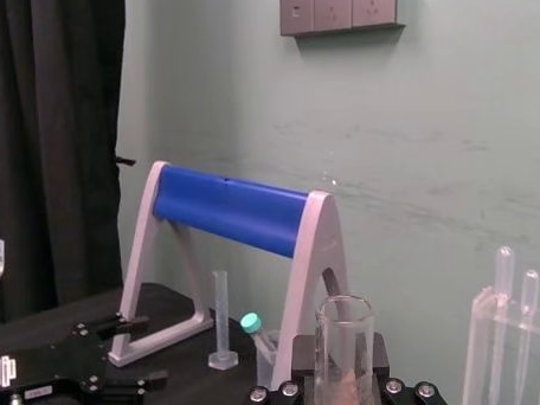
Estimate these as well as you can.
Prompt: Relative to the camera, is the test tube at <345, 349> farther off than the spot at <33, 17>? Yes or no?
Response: No.

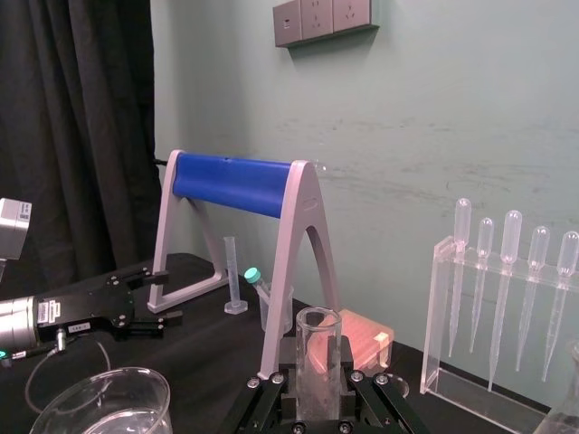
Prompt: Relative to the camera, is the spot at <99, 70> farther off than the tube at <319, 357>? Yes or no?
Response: Yes.

